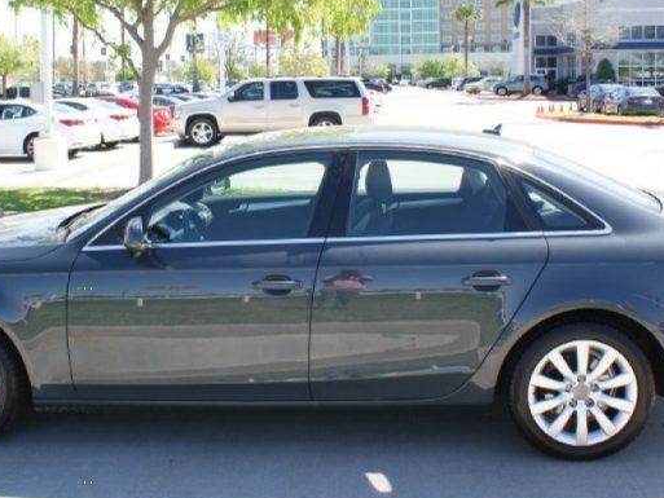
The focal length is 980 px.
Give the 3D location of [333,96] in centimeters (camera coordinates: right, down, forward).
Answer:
(4, -409, 2631)

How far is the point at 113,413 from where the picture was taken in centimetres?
514

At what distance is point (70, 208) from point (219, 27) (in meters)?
10.5

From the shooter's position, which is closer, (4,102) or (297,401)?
(297,401)

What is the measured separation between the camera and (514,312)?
181 inches

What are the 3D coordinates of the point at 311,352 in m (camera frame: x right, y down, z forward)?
(-0.10, 0.49, 4.67)

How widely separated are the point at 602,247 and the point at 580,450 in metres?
0.97

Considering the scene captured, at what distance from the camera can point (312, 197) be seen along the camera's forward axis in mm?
5011

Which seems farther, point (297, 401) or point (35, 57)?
point (35, 57)

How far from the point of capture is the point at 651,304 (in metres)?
4.62

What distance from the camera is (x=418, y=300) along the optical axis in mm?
4624

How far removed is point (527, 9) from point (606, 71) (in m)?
11.7

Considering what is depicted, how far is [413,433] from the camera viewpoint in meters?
5.17

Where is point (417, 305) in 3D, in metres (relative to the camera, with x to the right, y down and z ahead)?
(0.40, 0.27, 4.62)

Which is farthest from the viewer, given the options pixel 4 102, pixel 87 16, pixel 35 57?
pixel 35 57

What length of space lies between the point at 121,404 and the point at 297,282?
1.07m

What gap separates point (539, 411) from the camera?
4678 mm

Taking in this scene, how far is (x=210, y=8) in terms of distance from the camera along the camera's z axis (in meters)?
14.3

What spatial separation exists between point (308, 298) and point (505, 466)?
1.24 m

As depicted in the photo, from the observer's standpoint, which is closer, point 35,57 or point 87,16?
point 87,16

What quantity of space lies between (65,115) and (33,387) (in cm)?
1970

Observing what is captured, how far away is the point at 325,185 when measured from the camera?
15.9 ft

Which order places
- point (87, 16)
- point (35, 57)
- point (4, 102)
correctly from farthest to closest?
point (35, 57) → point (4, 102) → point (87, 16)
